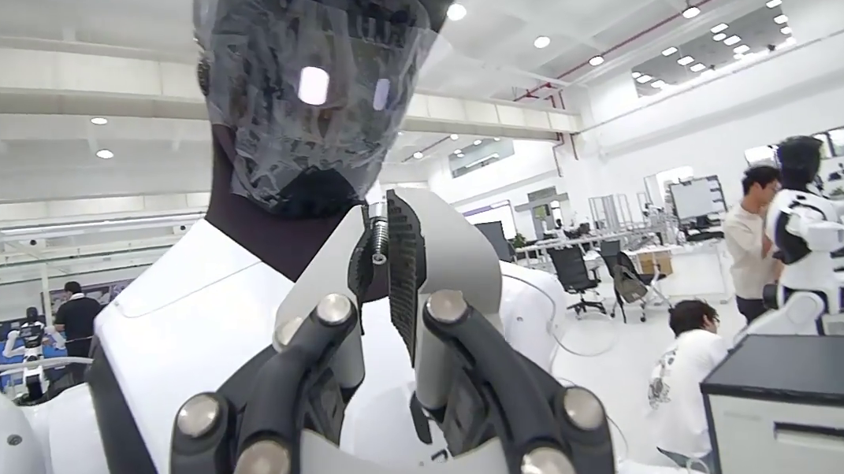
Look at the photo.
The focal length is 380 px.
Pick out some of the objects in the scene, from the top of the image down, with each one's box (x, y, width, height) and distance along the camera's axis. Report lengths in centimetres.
1. black office chair: [600, 239, 65, 83], 298.0 cm
2. black office chair: [548, 245, 59, 72], 361.6 cm
3. cardboard box: [636, 250, 37, 26], 322.7 cm

